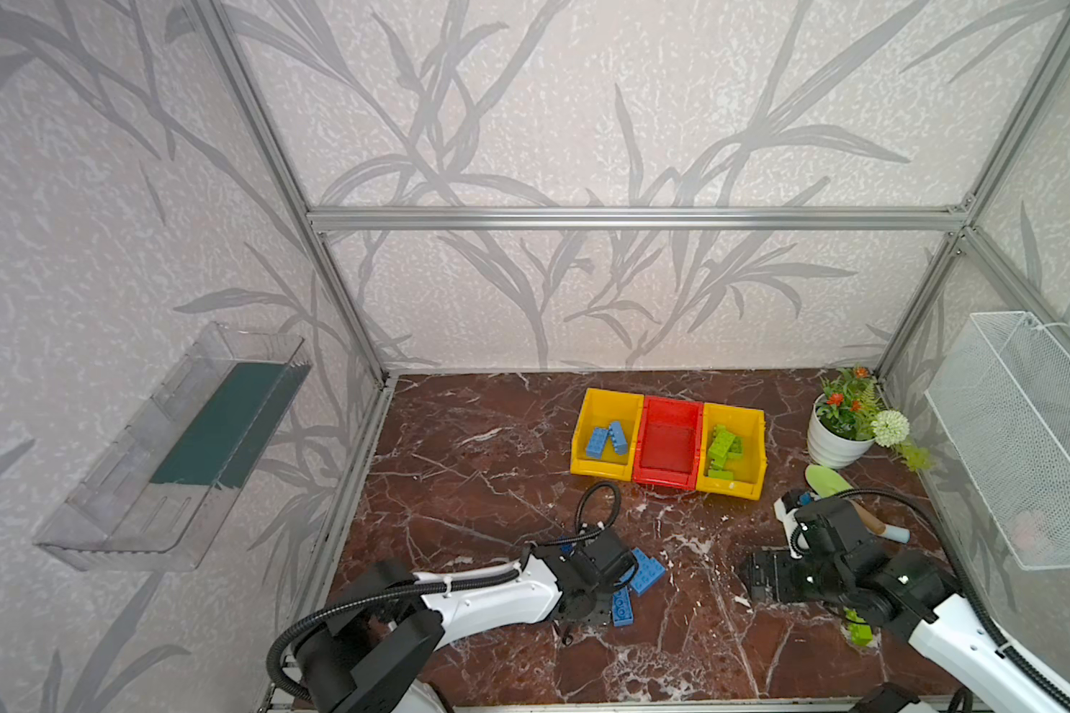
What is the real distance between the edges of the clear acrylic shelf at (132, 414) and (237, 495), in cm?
17.0
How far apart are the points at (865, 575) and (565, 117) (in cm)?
79.2
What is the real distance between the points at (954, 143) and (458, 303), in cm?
95.4
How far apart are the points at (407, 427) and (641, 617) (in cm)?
63.4
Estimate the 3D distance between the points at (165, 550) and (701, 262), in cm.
93.5
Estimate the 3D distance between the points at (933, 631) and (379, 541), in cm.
86.3
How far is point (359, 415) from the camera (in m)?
1.20
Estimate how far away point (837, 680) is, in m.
0.82
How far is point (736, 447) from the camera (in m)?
1.06
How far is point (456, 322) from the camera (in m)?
1.16
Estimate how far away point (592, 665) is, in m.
0.83
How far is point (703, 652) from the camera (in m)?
0.84
